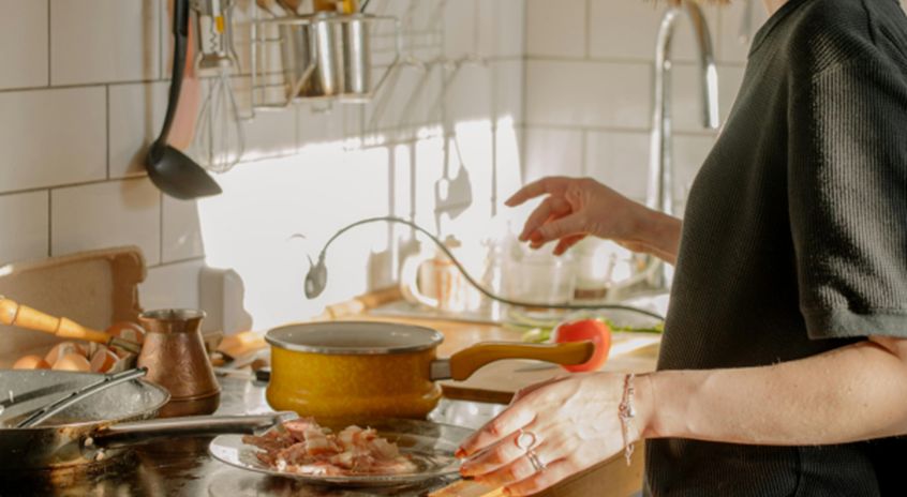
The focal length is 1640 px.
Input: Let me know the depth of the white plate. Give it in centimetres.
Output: Estimated at 152cm.
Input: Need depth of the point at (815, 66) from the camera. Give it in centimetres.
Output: The depth is 127cm.
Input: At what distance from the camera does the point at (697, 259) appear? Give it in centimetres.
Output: It's roughly 136cm from the lens.
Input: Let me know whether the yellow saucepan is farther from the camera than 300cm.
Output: No.
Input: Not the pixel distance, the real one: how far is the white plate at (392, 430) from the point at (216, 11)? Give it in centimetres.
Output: Best guess: 54cm.
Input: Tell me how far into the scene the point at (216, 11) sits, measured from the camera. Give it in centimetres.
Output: About 179cm.
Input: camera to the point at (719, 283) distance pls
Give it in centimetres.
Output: 135cm, roughly.
